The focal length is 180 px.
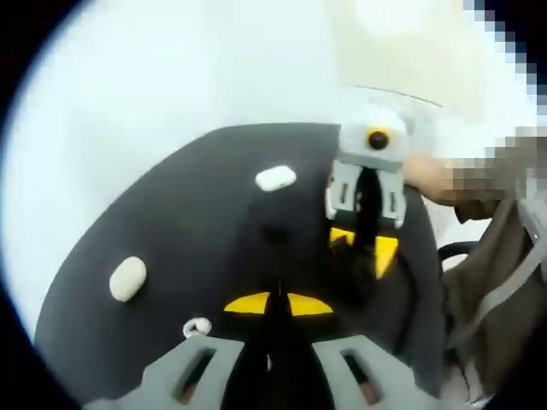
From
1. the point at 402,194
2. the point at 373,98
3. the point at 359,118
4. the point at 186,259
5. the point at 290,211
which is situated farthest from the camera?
the point at 373,98

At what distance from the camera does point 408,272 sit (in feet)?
0.475

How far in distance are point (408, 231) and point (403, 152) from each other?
101 mm

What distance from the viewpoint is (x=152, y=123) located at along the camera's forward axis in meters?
0.414

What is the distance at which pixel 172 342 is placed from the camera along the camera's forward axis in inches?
4.44

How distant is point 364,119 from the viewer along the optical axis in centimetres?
13.8

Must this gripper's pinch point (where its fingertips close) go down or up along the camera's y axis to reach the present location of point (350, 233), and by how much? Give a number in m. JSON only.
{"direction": "up", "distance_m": 0.029}

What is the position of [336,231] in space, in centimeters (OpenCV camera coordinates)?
(5.3, 1.9, 16.1)

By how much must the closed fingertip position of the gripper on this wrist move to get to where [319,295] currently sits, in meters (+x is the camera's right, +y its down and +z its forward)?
(0.038, 0.025, 0.023)

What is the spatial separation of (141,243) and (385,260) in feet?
1.031

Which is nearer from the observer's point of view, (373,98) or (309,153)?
(309,153)

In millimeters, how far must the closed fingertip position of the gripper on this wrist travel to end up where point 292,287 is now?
41

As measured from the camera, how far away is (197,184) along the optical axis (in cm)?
32.0

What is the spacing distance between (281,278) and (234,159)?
305mm

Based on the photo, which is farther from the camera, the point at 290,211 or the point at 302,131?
the point at 302,131

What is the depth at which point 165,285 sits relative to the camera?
0.162 metres

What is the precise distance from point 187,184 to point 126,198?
0.654 ft

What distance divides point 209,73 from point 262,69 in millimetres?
235

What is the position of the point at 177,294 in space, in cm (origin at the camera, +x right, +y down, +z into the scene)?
(-10.8, 8.8, 15.5)

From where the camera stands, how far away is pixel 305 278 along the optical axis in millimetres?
161

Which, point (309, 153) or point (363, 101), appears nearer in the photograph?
point (309, 153)

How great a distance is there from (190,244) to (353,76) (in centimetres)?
64.0

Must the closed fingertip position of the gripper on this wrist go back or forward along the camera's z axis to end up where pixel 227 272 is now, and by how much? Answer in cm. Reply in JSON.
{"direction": "forward", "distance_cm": 5.1}

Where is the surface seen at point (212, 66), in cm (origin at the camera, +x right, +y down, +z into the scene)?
(-26.9, -58.4, 51.8)

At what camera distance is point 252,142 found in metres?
0.465

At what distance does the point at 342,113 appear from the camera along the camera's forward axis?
0.530 metres

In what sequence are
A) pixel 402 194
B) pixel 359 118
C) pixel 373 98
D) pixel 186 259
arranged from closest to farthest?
pixel 359 118 < pixel 402 194 < pixel 186 259 < pixel 373 98
